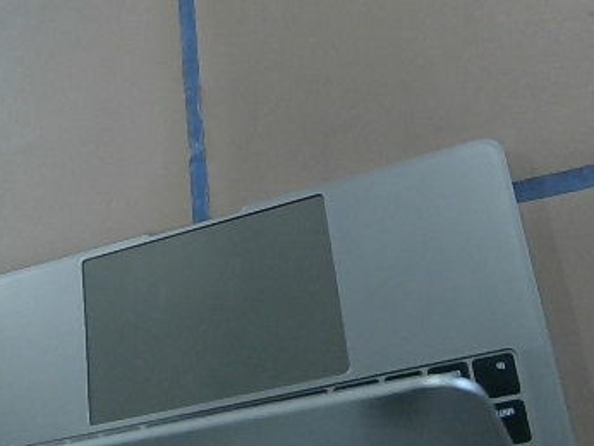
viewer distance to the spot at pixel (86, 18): 18.7 in
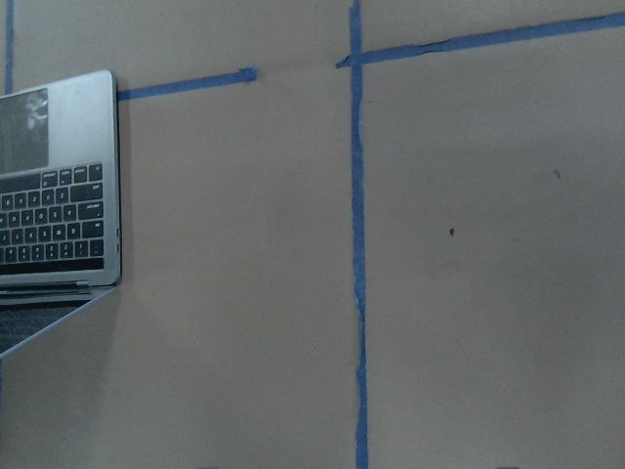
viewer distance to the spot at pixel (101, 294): 16.9 in
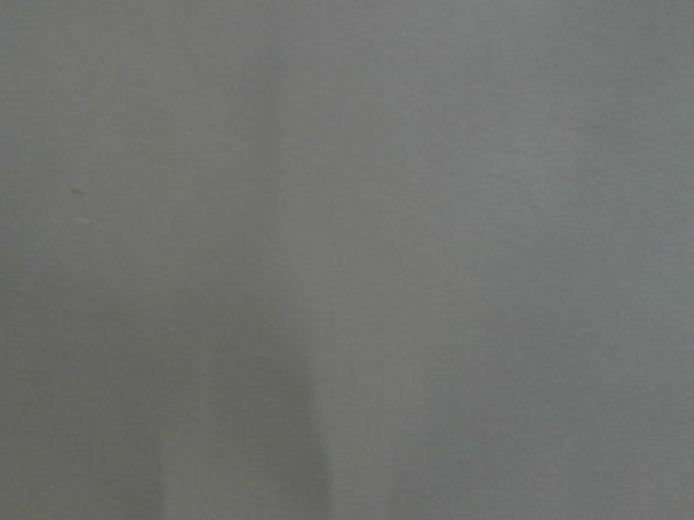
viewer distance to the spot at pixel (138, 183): 8.0 in
